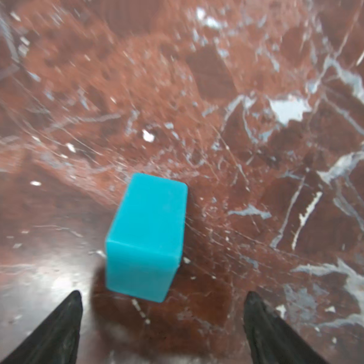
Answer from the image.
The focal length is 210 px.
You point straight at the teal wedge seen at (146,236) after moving 0 centimeters left and 3 centimeters up.
